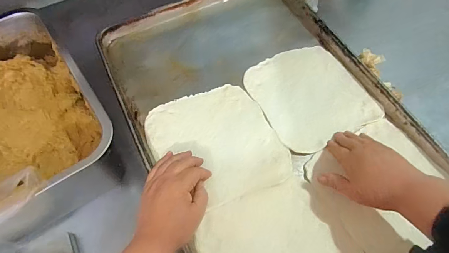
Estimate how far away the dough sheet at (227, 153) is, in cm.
49.0
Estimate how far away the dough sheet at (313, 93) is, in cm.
53.8
